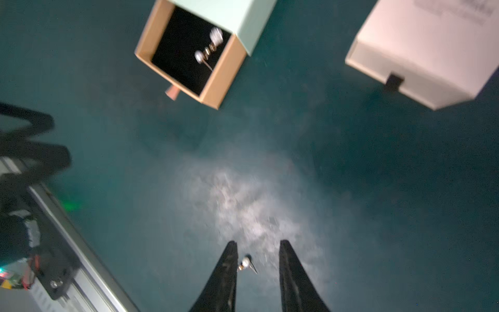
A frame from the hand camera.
need to line the fingers up with the pinched earring at (201, 56), which way, left or right?
1) right
2) left
2) left
Robot: what's my move to the drawer at (175, 34) in my own frame, on all axes?
1) left: 8.7 centimeters, down: 11.2 centimeters, forward: 16.1 centimeters
2) left: 8.7 centimeters, up: 11.2 centimeters, forward: 16.1 centimeters
3) right: 8.7 centimeters, down: 11.2 centimeters, forward: 16.1 centimeters
4) right: 8.7 centimeters, up: 11.2 centimeters, forward: 16.1 centimeters
2) left: 8.7 centimeters, up: 11.2 centimeters, forward: 16.1 centimeters
In the robot's wrist image, does the tool tip move up or down to aim at the pinched earring at (201, 56)?
1) up
2) down
1) up
